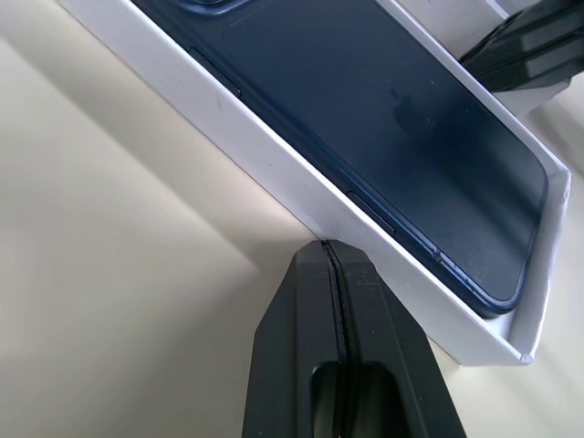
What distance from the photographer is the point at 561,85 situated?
0.538 ft

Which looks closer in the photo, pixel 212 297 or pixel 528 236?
pixel 212 297

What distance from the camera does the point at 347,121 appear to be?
0.105 meters

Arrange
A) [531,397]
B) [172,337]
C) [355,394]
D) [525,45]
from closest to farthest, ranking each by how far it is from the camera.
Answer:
[355,394] → [172,337] → [531,397] → [525,45]

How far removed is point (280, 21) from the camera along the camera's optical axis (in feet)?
0.354

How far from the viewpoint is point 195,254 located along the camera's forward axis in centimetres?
9.1

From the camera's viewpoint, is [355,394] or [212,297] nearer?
[355,394]

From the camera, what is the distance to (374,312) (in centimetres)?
6.5

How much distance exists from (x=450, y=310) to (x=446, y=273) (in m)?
0.011

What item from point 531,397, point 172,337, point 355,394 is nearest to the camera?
point 355,394

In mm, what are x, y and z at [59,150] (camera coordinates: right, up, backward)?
(-57, 17, -87)

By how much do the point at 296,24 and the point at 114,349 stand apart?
0.339ft

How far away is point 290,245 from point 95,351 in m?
0.054

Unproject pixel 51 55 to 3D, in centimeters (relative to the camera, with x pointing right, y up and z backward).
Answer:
(-6.4, 4.4, -9.4)

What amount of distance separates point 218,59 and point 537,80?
0.484ft

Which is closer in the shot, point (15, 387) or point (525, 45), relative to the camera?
point (15, 387)

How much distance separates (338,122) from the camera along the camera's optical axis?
4.10 inches

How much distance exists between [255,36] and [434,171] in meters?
0.067

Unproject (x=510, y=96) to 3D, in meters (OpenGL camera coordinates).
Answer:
(0.107, 0.061, -0.172)

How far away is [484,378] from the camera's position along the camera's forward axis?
11.2 cm

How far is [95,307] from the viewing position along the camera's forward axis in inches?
3.06

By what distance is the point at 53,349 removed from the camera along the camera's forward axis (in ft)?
0.236

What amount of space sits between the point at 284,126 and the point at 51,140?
5.8cm
